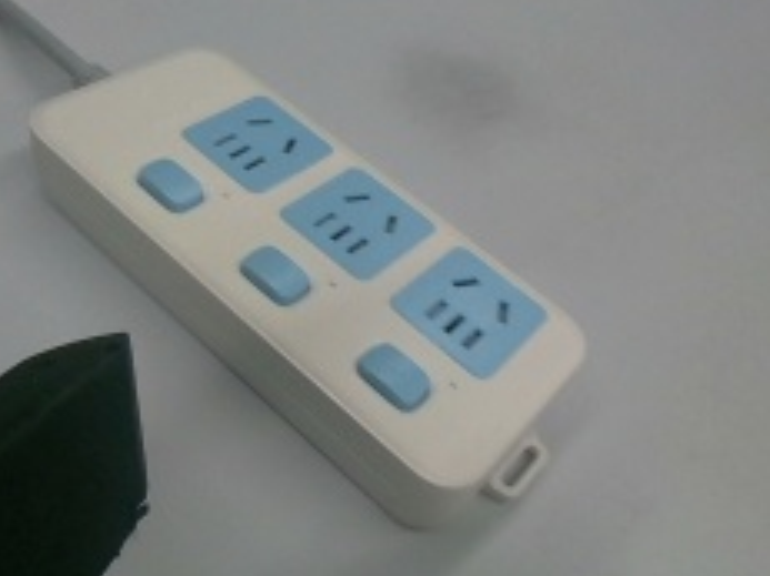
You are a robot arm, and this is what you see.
A ruler laid along the power strip at (395, 341) would read about 18 cm.
Side to side, the width of the power strip at (395, 341) is about 7 cm.
The power strip at (395, 341) appears at a camera distance of 19 cm.
